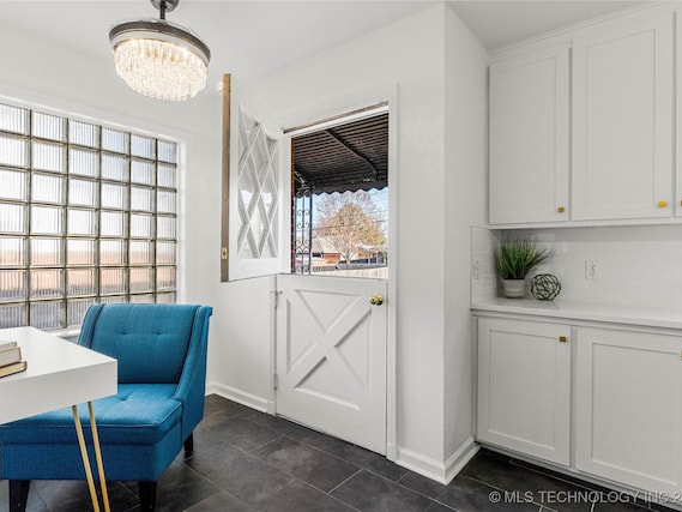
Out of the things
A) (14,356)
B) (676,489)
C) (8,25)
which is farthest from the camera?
(8,25)

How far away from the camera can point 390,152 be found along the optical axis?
2436 millimetres

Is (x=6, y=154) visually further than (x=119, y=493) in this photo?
Yes

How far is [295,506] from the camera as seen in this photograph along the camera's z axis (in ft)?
6.46

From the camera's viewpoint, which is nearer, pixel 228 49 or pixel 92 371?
pixel 92 371

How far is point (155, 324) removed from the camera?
239 centimetres

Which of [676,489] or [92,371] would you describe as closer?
[92,371]

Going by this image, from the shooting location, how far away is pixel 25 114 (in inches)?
97.2

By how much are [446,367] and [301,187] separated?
1778mm

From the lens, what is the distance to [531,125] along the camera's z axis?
2574mm

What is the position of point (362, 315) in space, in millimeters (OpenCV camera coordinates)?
(137, 388, 2582)

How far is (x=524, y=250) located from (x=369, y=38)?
171cm

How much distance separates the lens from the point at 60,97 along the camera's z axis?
254 centimetres

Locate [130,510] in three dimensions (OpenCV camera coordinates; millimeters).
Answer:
(-1018, 1225, 1876)

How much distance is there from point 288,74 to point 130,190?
1.49 metres

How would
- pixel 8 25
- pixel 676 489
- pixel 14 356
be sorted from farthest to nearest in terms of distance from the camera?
1. pixel 8 25
2. pixel 676 489
3. pixel 14 356

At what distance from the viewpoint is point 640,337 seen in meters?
2.05

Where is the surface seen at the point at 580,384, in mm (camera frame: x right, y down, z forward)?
(1287, 690, 2196)

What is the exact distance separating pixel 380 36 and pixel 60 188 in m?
2.34

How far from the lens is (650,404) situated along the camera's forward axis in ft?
6.64

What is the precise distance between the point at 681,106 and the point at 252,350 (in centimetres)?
313

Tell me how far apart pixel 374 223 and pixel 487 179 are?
0.81 m

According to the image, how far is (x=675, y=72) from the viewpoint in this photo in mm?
2165
